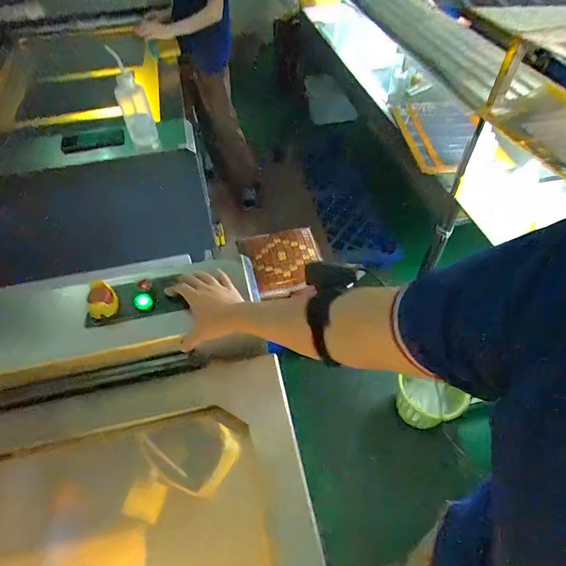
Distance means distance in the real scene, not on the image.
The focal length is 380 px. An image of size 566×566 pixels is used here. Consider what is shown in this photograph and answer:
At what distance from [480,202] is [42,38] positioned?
2.010 meters

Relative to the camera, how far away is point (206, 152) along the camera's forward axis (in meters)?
2.266

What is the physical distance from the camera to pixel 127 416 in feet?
2.199

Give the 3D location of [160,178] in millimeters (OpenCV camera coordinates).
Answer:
(-356, -304, 1102)

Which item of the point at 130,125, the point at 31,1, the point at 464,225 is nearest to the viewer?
the point at 130,125

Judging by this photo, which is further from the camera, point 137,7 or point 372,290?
point 137,7

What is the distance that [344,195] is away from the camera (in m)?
1.751

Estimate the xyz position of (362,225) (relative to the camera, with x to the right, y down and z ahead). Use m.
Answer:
(0.388, -0.281, 1.853)

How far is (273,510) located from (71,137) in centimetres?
112.6

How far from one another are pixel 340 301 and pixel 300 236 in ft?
3.298

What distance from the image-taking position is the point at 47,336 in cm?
98.1

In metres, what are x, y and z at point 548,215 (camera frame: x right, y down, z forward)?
(1.061, -0.269, 1.520)

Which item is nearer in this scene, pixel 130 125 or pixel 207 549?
pixel 207 549

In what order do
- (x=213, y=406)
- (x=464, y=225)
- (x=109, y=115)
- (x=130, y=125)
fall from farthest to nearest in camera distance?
(x=464, y=225) → (x=109, y=115) → (x=130, y=125) → (x=213, y=406)

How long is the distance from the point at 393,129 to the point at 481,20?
0.504 metres

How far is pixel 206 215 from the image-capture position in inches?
48.55

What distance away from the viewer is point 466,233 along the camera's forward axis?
4.751 ft

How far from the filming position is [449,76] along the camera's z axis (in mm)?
1487

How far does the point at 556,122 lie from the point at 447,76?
0.510m

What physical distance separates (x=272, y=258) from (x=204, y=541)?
0.910m

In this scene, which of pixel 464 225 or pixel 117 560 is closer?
pixel 117 560

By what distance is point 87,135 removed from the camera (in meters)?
1.095

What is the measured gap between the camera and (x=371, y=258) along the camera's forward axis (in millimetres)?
1969
